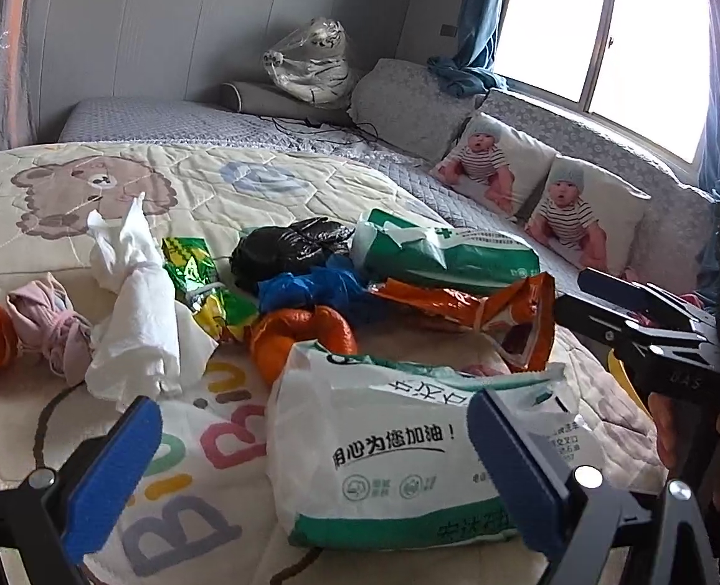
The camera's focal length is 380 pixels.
Give me the range from the camera to point x=349, y=10.
Options: 1.90 m | 1.18 m
Answer: 1.90 m
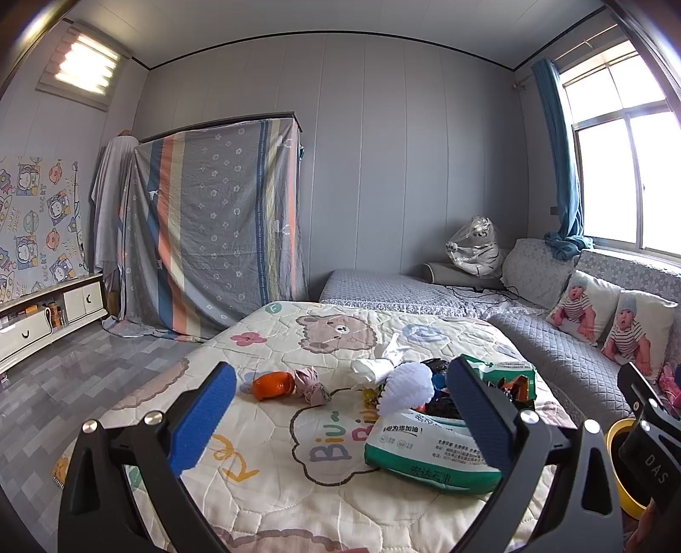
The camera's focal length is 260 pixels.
Give me the range from the camera to point x=293, y=259.
Options: 4.08 m | 1.77 m | 2.69 m
Answer: 1.77 m
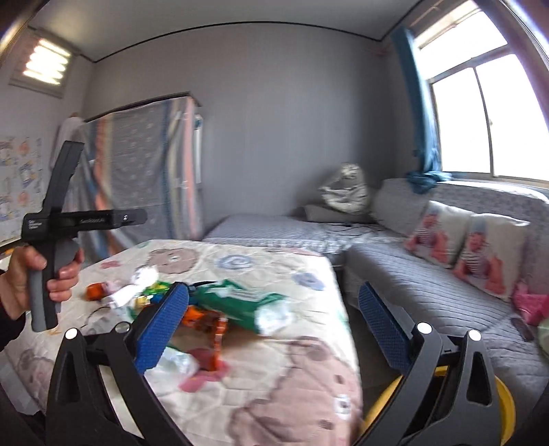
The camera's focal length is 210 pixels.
Give me the range from the camera to point x=298, y=207.
Options: 0.65 m | 1.21 m | 0.35 m | 2.26 m
Answer: 2.26 m
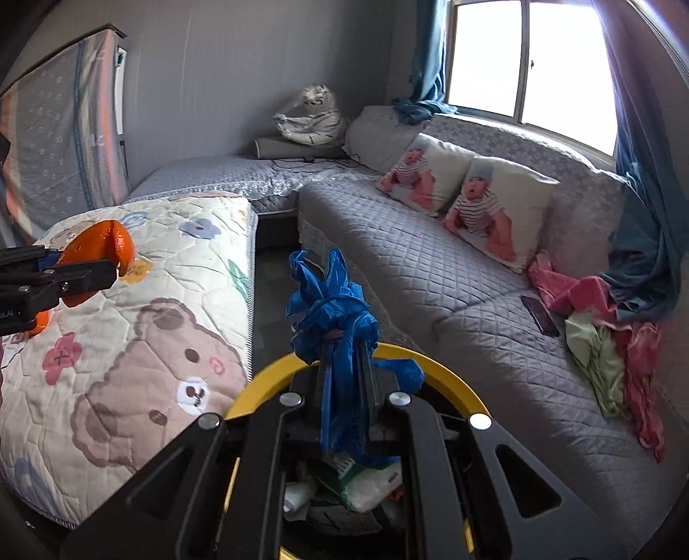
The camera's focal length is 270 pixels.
Give me the range from the camera to point x=296, y=233.
Options: 0.82 m | 4.03 m | 1.39 m | 2.37 m
Answer: 1.39 m
